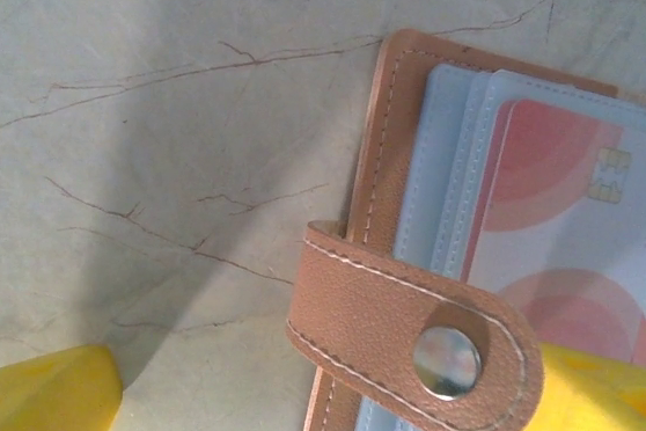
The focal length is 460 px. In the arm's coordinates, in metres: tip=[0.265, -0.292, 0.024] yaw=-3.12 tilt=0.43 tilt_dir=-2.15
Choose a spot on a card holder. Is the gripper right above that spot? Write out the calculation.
Card holder: at (355, 292)
Where the gripper would land: (296, 351)
Offset right in the picture ≈ 0.004 m
Offset up in the picture ≈ 0.021 m
Picture right, in the arm's axes = (cos(yaw), sin(yaw)) = (cos(-3.12), sin(-3.12)) = (-1.000, -0.022)
Picture up, in the arm's axes = (-sin(yaw), cos(yaw)) = (0.022, -1.000)
Move = offset right * picture right + offset up * picture up = 0.004 * (-1.000, -0.022) + 0.021 * (0.022, -1.000) = (-0.004, -0.021) m
Goal = tip + move = (0.265, -0.292) + (-0.004, -0.021) = (0.261, -0.313) m
Length of the move = sqrt((-0.004)^2 + (-0.021)^2) = 0.021 m
Lined up (within 0.02 m)? 0.021 >= 0.02, so no
